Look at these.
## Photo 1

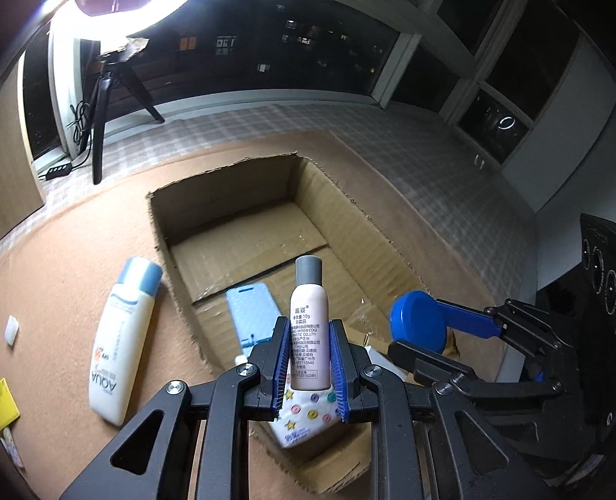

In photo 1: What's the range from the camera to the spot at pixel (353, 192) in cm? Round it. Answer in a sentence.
The depth at the spot at pixel (353, 192) is 34 cm.
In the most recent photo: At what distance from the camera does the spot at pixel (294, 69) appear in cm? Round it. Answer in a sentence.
The spot at pixel (294, 69) appears at a camera distance of 48 cm.
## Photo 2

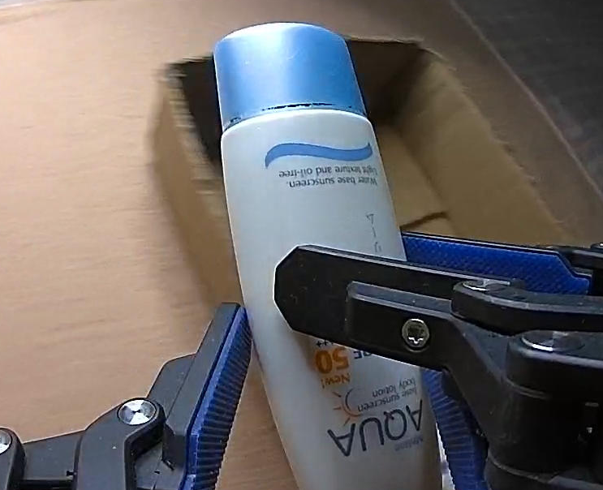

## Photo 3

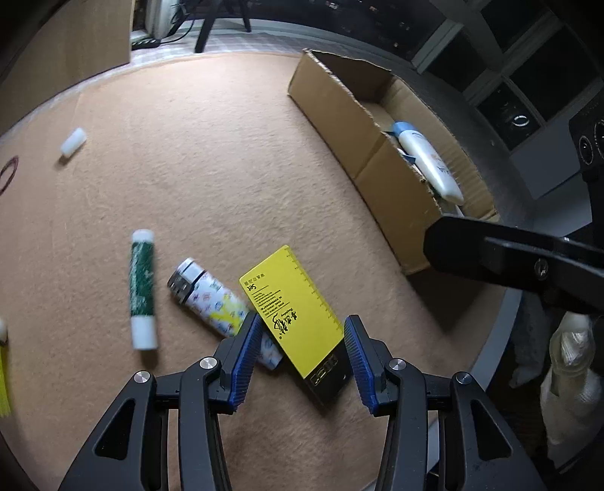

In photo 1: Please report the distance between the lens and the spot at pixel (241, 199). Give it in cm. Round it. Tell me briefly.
The depth of the spot at pixel (241, 199) is 25 cm.
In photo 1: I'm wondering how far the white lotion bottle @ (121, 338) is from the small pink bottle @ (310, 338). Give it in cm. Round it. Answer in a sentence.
Taking depth into account, the small pink bottle @ (310, 338) and the white lotion bottle @ (121, 338) are 15 cm apart.
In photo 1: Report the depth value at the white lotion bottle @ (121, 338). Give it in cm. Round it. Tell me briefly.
The white lotion bottle @ (121, 338) sits 14 cm from the camera.
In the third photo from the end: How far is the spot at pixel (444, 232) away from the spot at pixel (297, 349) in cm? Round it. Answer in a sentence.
The real-world distance between the spot at pixel (444, 232) and the spot at pixel (297, 349) is approximately 37 cm.
